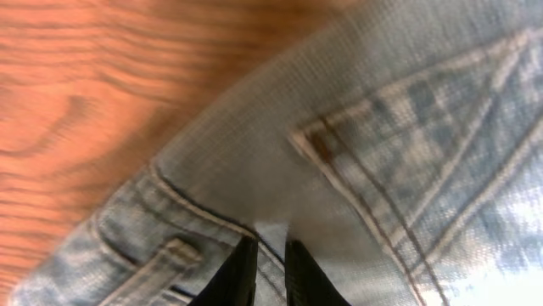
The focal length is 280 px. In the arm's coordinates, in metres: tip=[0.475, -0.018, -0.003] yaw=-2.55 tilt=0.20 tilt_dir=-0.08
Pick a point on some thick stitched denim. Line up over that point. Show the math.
Thick stitched denim: at (365, 152)
Going straight down, the gripper lands at: (271, 244)
Gap right in the image ≈ 0.028 m
Gap up in the image ≈ 0.037 m
Image right, in the arm's axes = (cos(yaw), sin(yaw)) = (cos(-2.55), sin(-2.55)) = (-0.830, -0.558)
Image up, in the arm's axes = (-sin(yaw), cos(yaw)) = (0.558, -0.830)
Move = gap right × image right + gap up × image up = 0.028 × (-0.830, -0.558) + 0.037 × (0.558, -0.830) = (-0.003, -0.046) m
New position = tip + move = (0.475, -0.018) + (-0.003, -0.046) = (0.472, -0.064) m
Distance to move = √((-0.003)² + (-0.046)²) = 0.046 m
Lined up to begin with (within 0.02 m)? 0.046 ≥ 0.02, so no
